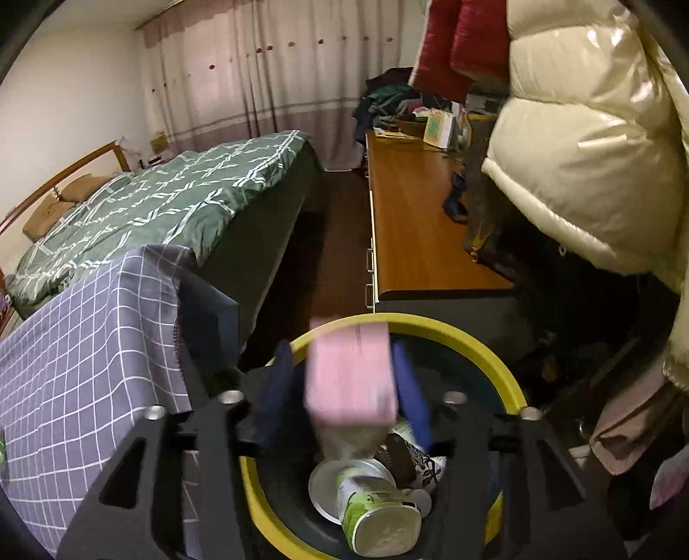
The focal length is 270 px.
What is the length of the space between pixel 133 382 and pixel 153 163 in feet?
10.830

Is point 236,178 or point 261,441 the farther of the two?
point 236,178

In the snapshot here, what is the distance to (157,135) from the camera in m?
2.229

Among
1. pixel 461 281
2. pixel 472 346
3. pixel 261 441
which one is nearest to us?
pixel 261 441

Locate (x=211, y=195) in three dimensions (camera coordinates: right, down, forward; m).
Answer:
(-0.454, -0.301, 0.807)

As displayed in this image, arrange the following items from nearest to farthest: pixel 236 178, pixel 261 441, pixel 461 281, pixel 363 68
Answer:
pixel 261 441 < pixel 461 281 < pixel 236 178 < pixel 363 68

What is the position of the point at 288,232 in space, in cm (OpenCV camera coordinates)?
(-26.3, -24.4, 128.3)

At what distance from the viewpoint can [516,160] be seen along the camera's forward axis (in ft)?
0.676

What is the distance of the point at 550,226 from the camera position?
0.167 m

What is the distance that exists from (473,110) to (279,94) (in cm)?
238.6

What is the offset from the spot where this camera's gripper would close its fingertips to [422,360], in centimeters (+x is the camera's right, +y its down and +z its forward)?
(7.9, 4.1, 11.8)

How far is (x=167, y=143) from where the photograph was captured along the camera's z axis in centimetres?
229.6

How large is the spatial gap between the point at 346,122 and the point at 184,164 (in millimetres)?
1546

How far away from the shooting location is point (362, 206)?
2.021m

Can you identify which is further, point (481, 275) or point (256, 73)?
point (256, 73)

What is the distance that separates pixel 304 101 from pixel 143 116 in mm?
2035

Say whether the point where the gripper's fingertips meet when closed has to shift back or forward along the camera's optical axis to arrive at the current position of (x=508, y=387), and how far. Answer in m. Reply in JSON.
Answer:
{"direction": "forward", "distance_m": 0.044}

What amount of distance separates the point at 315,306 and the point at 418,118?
3.998ft

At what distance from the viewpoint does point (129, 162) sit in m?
2.011

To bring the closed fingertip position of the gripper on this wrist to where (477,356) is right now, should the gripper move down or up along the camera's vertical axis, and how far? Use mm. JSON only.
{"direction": "down", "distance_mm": 29}

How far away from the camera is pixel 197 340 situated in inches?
14.63

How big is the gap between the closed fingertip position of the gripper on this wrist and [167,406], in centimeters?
14.8

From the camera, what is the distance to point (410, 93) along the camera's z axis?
1.453m

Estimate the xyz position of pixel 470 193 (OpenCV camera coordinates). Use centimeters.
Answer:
(27.2, -18.7, 49.1)

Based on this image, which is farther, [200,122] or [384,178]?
[200,122]

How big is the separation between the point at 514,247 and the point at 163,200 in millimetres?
1278

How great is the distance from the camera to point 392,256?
524 mm
